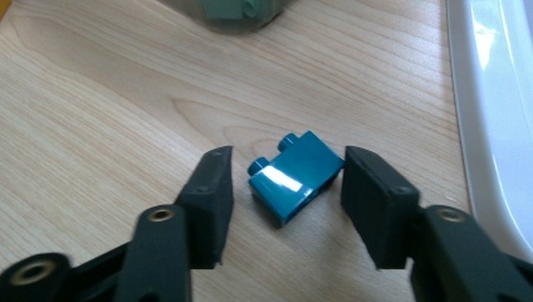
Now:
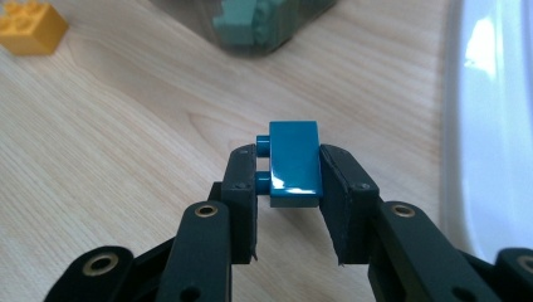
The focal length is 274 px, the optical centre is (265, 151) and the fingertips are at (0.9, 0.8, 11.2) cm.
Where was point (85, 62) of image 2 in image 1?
[36, 44]
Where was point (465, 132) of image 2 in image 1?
[485, 108]
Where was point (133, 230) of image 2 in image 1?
[115, 242]
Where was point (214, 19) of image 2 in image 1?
out of view
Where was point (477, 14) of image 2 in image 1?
out of view
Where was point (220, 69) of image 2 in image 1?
[205, 48]
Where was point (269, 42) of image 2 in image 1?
[260, 16]
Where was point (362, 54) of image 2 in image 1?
[362, 28]
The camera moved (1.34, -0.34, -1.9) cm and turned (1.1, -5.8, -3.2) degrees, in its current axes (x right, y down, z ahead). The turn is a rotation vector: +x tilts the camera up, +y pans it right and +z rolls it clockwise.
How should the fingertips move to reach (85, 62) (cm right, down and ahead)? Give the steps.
In image 1: (36, 44)
Lens distortion: small
Without the rotation = (36, 44) rotated by (-1.1, 5.8, 3.2) degrees = (86, 47)
Parallax in y = 47 − 62 = -15 px
Pixels from centre = 47 − 151 = -104 px
Depth = (focal length × move down − pixels from centre × move ahead) ÷ parallax = (274 × (-0.34) − (-104) × (-1.9)) ÷ (-15) = (-93.16 − 197.6) ÷ (-15) = -290.76 ÷ (-15) = 19.4 cm
Right of the camera ≈ -12.9 cm
Down from the camera ≈ -6.4 cm
Offset = (right, down, depth) − fingertips = (-12.9, -6.4, 19.4) − (0.9, 0.8, 11.2) = (-13.8, -7.2, 8.2) cm
Between the fingers? no
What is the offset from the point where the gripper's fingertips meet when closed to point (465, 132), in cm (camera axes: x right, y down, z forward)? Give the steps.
In image 1: (485, 108)
Lens distortion: small
Without the rotation = (485, 108) rotated by (-1.1, 5.8, 3.2) degrees = (536, 124)
Parallax in x = 536 − 465 = 71 px
Pixels from centre = 536 − 265 = 271 px
Depth = (focal length × move right − pixels from centre × move ahead) ÷ parallax = (274 × 1.34 − 271 × (-1.9)) ÷ 71 = (367.16 − (-514.9)) ÷ 71 = 882.06 ÷ 71 = 12.4 cm
Right of the camera ≈ 9.2 cm
Down from the camera ≈ -0.9 cm
Offset = (right, down, depth) − fingertips = (9.2, -0.9, 12.4) − (0.9, 0.8, 11.2) = (8.3, -1.7, 1.2) cm
Between the fingers? no
